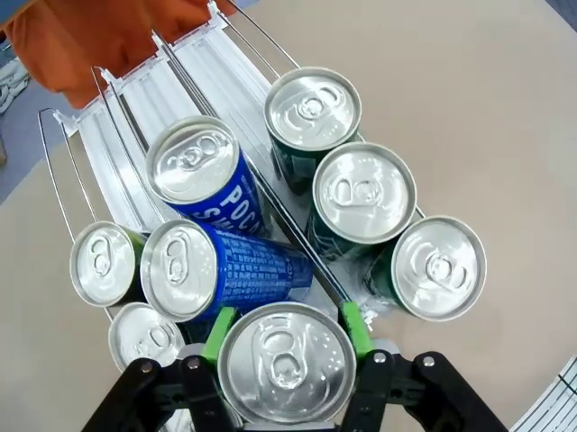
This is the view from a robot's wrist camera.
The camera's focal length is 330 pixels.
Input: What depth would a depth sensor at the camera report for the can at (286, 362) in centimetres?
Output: 10.4
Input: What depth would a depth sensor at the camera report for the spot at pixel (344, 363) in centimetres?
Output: 10.3
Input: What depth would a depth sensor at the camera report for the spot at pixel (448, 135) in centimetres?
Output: 30.8
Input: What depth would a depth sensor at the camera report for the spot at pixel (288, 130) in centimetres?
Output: 16.2
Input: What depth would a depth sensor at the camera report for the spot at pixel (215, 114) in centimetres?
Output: 31.5
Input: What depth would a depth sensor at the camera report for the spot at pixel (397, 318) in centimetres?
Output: 27.6
